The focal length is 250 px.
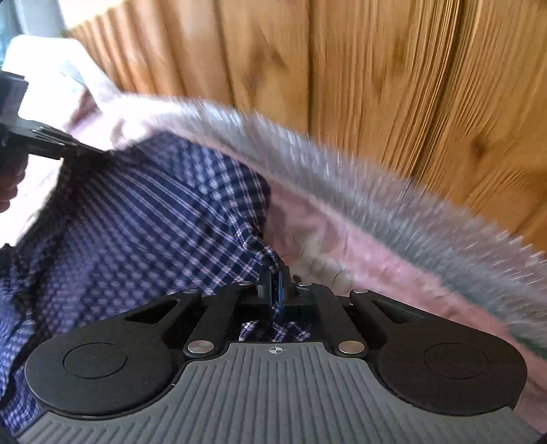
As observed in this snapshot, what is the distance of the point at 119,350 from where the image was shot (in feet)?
0.17

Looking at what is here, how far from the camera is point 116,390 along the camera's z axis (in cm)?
4.0

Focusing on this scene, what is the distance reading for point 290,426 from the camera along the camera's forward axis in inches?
1.54

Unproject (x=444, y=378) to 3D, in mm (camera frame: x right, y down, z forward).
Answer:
(39, 33, 43)

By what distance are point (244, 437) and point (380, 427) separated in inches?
1.02

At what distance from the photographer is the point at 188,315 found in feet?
0.25

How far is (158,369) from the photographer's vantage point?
48mm

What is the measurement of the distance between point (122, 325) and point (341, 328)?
64mm

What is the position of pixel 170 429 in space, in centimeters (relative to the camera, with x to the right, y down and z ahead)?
(-2.1, 3.7, 3.5)

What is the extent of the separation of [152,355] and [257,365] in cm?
2.6

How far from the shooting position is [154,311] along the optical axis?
7.5cm

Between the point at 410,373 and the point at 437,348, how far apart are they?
0.50 inches

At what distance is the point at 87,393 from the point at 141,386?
0.047 ft

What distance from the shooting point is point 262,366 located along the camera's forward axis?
0.05 meters

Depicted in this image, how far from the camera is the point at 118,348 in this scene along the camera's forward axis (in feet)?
0.17

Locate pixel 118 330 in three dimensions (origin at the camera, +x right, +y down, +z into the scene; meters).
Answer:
(-0.046, 0.027, 0.059)

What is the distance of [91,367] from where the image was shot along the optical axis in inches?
1.70
